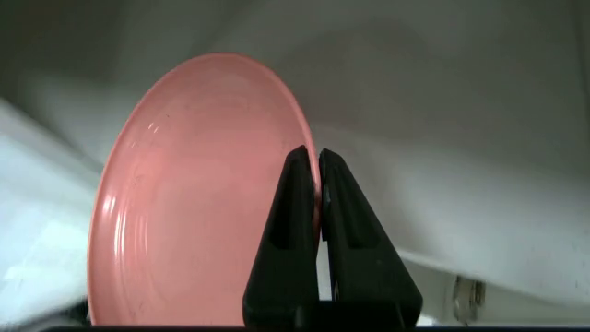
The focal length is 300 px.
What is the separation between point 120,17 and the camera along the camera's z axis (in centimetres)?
33.1

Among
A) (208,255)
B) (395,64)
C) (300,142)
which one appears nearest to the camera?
(300,142)

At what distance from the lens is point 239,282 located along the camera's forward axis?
146 millimetres

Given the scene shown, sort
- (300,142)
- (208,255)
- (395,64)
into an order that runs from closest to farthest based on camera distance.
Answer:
(300,142) → (208,255) → (395,64)

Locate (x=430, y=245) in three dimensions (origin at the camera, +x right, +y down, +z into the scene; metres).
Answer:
(0.087, 0.050, 0.186)

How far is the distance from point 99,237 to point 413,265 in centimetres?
19.3

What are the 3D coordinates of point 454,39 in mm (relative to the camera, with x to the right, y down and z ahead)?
(143, -111, 260)

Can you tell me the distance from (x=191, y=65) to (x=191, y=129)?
3.5 cm

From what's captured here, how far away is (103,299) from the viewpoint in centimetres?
17.4

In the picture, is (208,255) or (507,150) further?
(507,150)

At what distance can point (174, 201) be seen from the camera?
0.580ft

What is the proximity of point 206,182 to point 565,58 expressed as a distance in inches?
11.40

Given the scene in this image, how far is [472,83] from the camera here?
0.236 metres

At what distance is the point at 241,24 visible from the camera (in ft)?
1.012

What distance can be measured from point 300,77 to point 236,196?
14.7 centimetres

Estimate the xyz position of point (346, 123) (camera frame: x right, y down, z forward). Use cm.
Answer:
(4.3, -3.3, 23.6)

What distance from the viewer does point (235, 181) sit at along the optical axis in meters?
0.158

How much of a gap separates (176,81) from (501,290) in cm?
22.0

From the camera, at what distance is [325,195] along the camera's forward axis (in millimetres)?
102

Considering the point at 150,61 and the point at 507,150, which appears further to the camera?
the point at 150,61

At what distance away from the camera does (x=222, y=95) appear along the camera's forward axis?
6.28 inches

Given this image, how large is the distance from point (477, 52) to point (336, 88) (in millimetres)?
123

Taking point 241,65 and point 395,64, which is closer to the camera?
point 241,65
